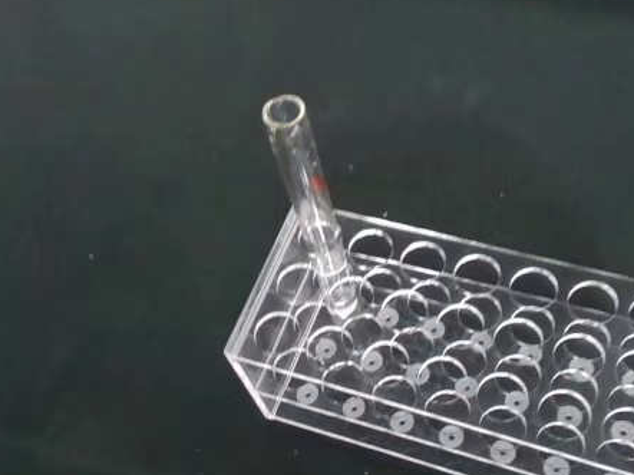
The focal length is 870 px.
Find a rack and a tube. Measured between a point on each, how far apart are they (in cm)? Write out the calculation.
Rack: pixel (551, 395), depth ≈ 40.2 cm
Tube: pixel (306, 190), depth ≈ 34.6 cm
Gap in the image plane ≈ 14.1 cm
Depth gap = 40.2 − 34.6 = 5.6 cm
Straight-line distance = √(gap in the image plane² + depth gap²) = √(14.1² + 5.6²) = 15.2 cm
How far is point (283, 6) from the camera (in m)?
0.568
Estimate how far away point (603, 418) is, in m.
0.393
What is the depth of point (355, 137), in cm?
50.3
